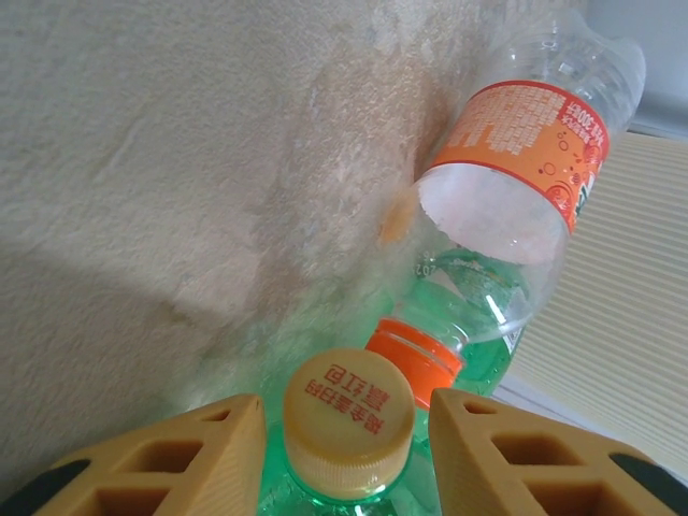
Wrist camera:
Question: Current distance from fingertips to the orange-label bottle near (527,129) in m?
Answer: Roughly 0.107 m.

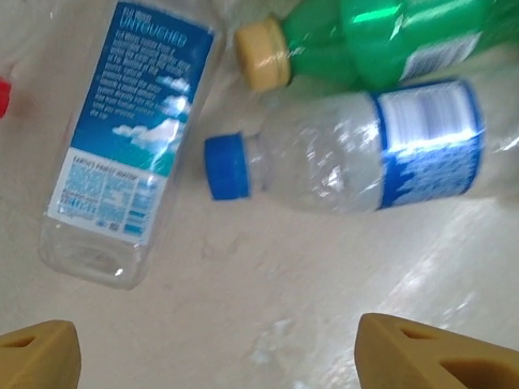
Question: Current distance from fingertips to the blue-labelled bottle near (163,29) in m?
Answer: Roughly 0.116 m.

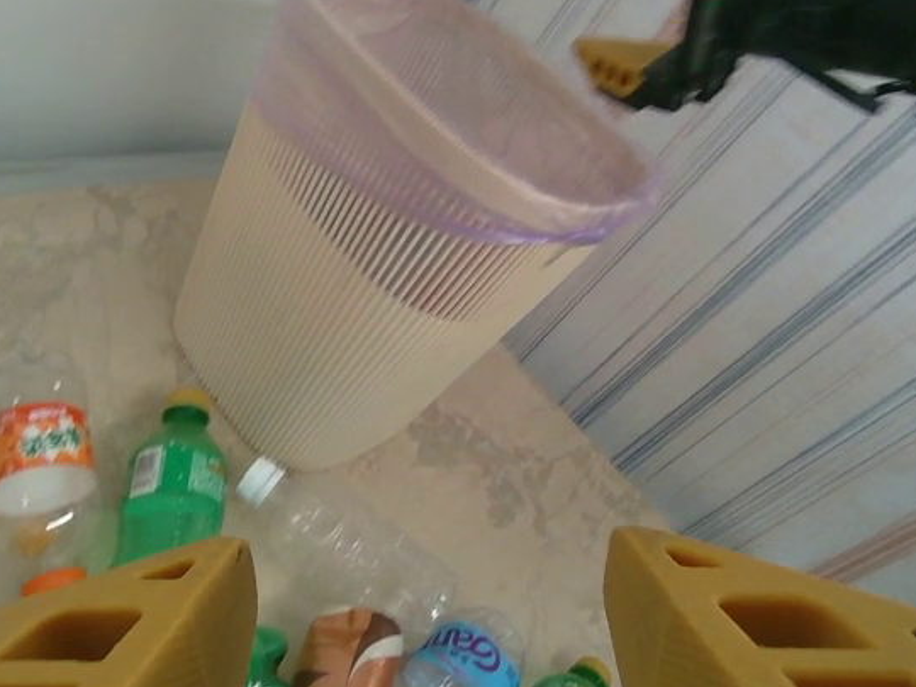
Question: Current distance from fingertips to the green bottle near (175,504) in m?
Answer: Roughly 0.332 m.

